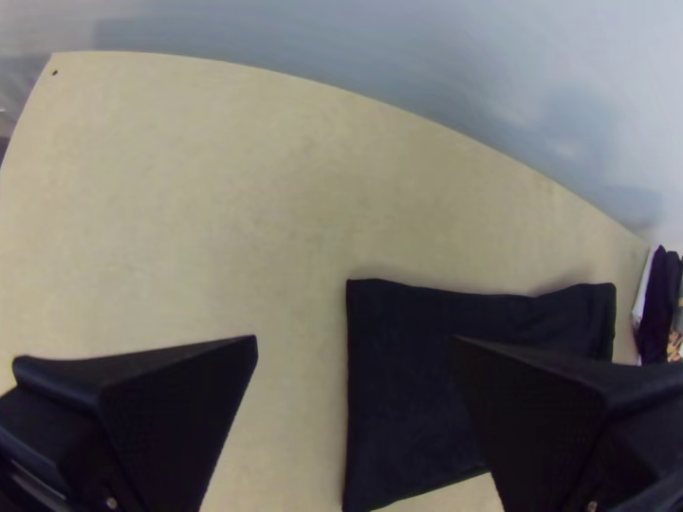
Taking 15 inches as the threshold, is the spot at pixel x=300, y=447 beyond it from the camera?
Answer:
no
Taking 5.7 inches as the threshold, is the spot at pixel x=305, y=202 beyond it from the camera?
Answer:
yes
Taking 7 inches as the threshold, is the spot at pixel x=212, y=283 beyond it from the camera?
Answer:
yes
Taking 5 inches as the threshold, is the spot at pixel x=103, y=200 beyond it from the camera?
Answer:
yes
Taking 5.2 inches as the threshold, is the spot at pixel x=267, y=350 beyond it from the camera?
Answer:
yes
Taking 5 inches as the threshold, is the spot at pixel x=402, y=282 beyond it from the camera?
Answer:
yes
